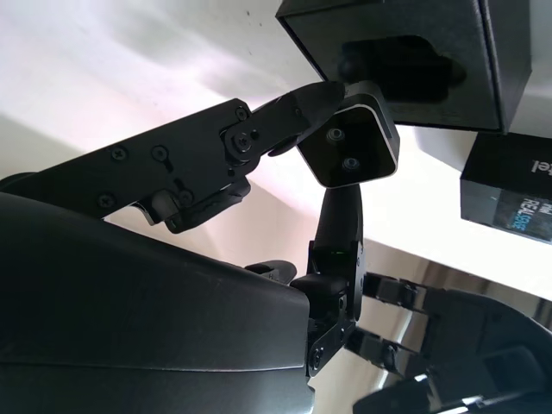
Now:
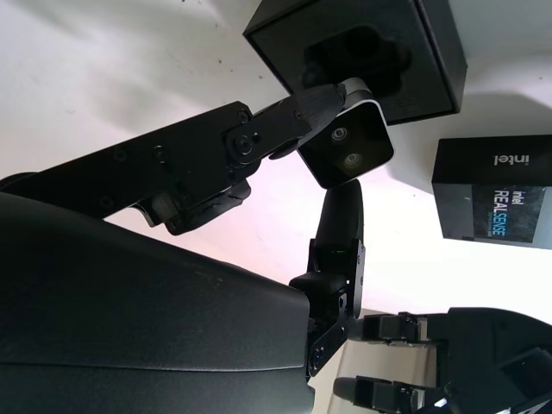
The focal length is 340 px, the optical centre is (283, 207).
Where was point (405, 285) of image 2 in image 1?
[416, 233]
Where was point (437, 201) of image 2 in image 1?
[462, 193]
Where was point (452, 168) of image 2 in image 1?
[484, 169]
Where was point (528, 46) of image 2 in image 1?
out of view
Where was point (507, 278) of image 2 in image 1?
[517, 248]
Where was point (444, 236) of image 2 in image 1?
[462, 218]
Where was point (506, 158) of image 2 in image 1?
[547, 166]
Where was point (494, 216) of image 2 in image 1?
[517, 216]
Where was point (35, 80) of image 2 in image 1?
out of view
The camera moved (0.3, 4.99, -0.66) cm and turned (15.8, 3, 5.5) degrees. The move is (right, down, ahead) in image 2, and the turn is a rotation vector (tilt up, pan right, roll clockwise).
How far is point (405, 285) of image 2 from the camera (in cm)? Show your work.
Same point in image 1: (416, 233)
Lens distortion: small
Corrected for the turn = (416, 233) rotated by (-15.8, -3, -5.5) degrees = (409, 317)
Parallax in y = 317 - 285 = 32 px
Pixels from centre = 317 - 207 = 110 px
Depth = (focal length * move down - pixels from centre * move ahead) / parallax = (340 * 4.99 - 110 * (-0.66)) / 32 = (1696.6 - (-72.6)) / 32 = 1769.2 / 32 = 55.3 cm
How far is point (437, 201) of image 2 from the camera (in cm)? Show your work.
Same point in image 1: (462, 193)
Lens distortion: small
Corrected for the turn = (462, 193) rotated by (-15.8, -3, -5.5) degrees = (445, 271)
Parallax in y = 271 - 201 = 70 px
Pixels from centre = 271 - 207 = 64 px
Depth = (focal length * move down - pixels from centre * move ahead) / parallax = (340 * 4.99 - 64 * (-0.66)) / 70 = (1696.6 - (-42.24)) / 70 = 1738.84 / 70 = 24.8 cm
